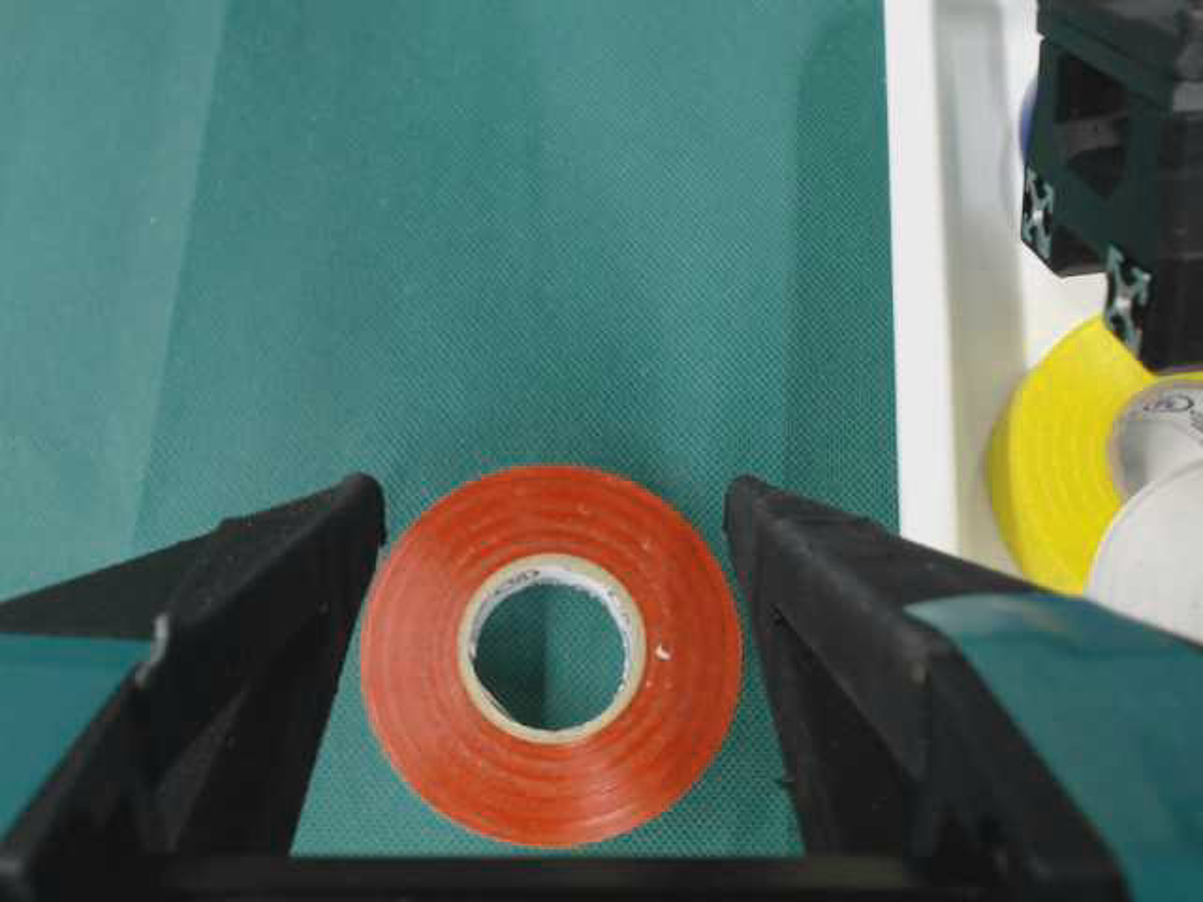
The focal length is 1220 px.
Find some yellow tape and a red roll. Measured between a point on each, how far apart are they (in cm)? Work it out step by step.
Yellow tape: pixel (1055, 497), depth ≈ 24.6 cm
Red roll: pixel (583, 527), depth ≈ 24.5 cm
Difference across the image ≈ 9.5 cm
Depth difference = 24.6 - 24.5 = 0.1 cm
Straight-line distance = √(difference across the image² + depth difference²) = √(9.5² + 0.1²) = 9.5 cm
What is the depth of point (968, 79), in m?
0.297
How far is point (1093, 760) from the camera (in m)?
0.079
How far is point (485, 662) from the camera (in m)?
0.253
